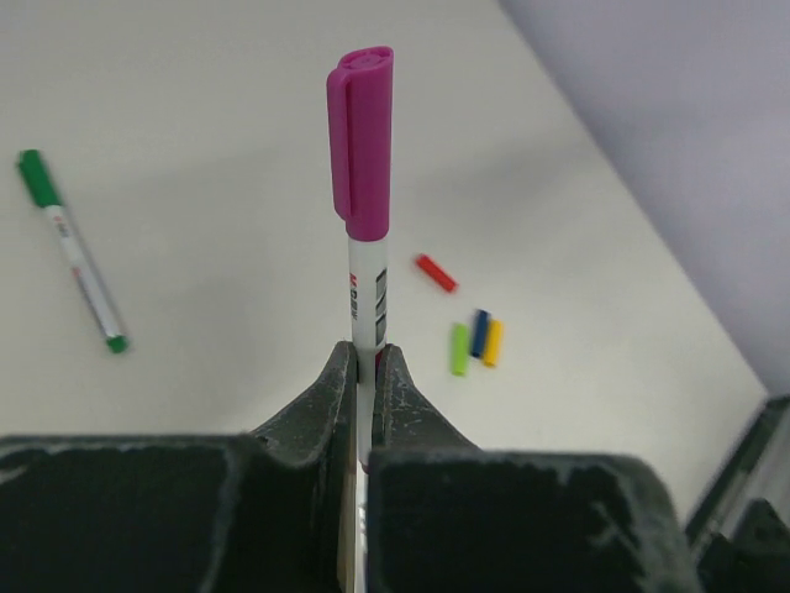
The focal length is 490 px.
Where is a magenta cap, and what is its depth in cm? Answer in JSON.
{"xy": [361, 80], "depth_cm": 9.4}
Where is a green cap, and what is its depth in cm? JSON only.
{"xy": [31, 166], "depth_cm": 29.5}
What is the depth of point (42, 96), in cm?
32.5
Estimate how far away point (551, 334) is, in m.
0.457
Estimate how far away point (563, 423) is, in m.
0.419
